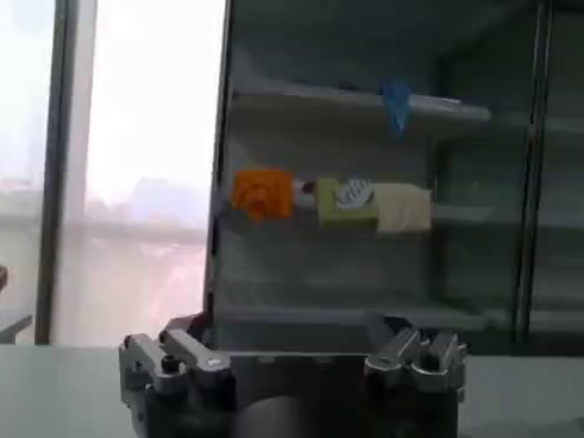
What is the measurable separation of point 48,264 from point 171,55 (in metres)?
1.054

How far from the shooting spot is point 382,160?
169.0 cm

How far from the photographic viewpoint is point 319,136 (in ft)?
5.357

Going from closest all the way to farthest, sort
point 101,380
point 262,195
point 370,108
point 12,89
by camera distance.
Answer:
point 101,380
point 262,195
point 370,108
point 12,89

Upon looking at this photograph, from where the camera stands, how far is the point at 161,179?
1.674 metres

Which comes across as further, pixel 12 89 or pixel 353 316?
pixel 12 89

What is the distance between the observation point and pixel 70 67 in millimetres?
1637

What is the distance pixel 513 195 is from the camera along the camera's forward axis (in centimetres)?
129.4

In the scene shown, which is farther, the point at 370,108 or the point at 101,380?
the point at 370,108

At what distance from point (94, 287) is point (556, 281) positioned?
1.983m

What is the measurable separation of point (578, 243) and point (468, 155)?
2.185 ft

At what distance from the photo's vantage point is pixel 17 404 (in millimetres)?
416

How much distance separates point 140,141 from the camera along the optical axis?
5.469 feet

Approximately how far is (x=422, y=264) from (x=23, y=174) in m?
1.759

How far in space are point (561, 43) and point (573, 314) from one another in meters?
0.980

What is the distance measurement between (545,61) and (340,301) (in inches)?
39.24

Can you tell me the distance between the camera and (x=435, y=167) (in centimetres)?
170.7

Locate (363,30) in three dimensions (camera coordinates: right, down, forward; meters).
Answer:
(0.296, -0.791, 1.675)

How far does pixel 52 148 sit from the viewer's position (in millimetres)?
1612

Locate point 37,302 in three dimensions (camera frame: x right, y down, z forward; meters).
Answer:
(-1.094, 0.360, 1.598)

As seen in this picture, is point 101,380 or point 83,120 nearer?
point 101,380

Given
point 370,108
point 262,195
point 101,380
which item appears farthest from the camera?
point 370,108

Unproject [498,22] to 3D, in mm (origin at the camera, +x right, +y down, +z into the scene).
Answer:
(719, -687, 1423)
